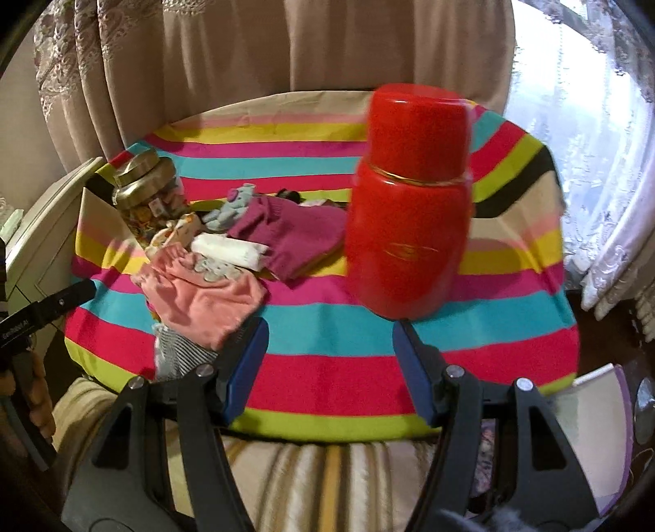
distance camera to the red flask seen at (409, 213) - 7.3 inches.
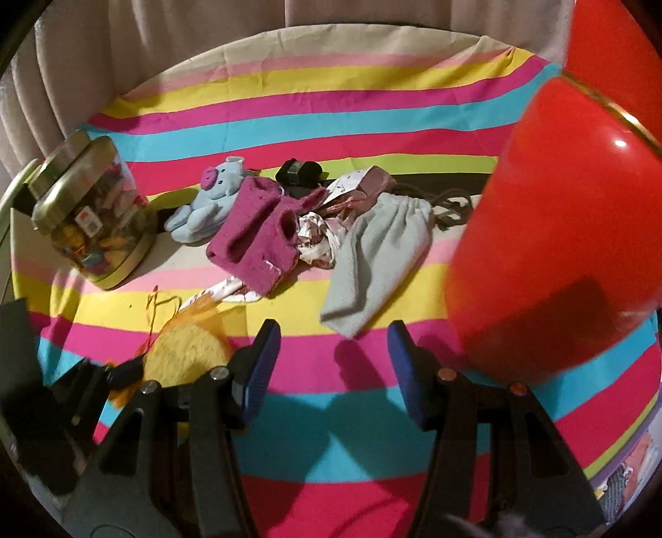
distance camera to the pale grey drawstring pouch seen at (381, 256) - 7.4 inches.
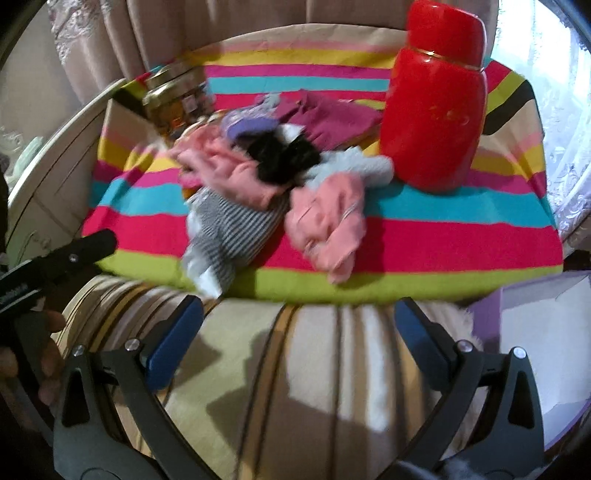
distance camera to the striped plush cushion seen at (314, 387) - 4.3 inches.
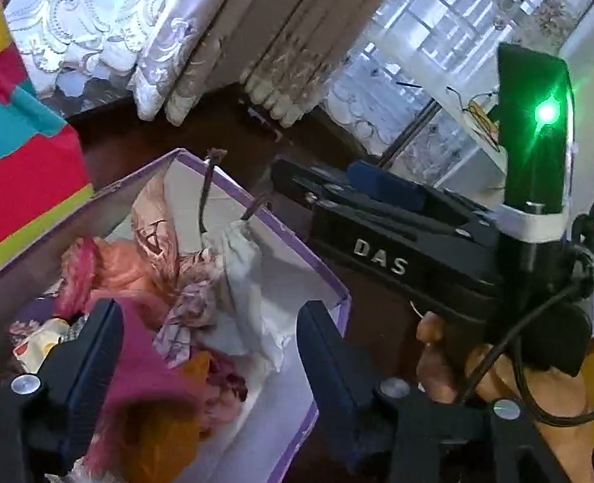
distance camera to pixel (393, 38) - 63.7 inches.
